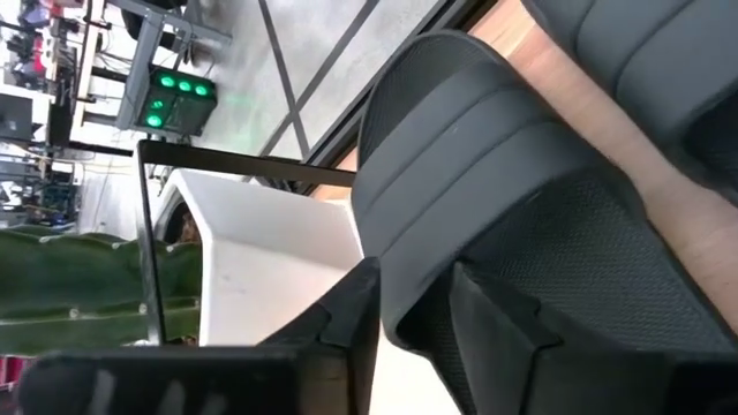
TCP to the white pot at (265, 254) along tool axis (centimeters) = 9.0
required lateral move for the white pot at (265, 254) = left
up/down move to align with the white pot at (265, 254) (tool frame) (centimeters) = down 3.8
